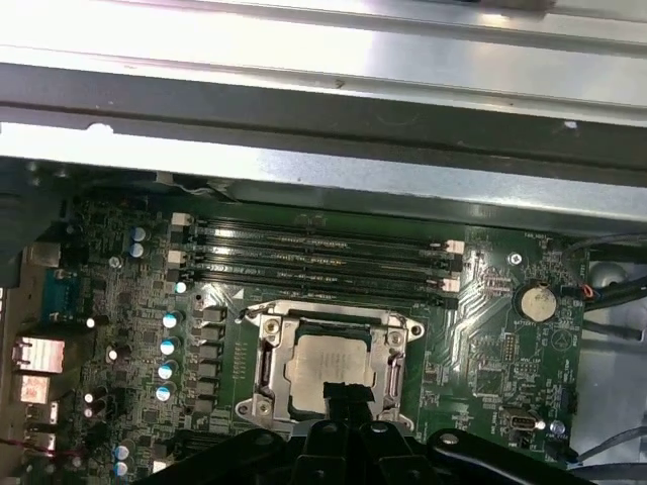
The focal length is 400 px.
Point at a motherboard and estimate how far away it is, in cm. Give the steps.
Pixel: (220, 310)
Endpoints: (93, 341), (582, 315)
Size in the image = √((582 - 93)² + (341 - 315)²) = 490 px
Real size ≈ 28.8 cm
Distance from the camera = focal length · real size / size in the image = 400 · 28.8 / 490 = 23.5 cm
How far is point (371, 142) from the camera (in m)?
0.082
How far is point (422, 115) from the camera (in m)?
0.080
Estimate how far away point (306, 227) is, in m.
0.232
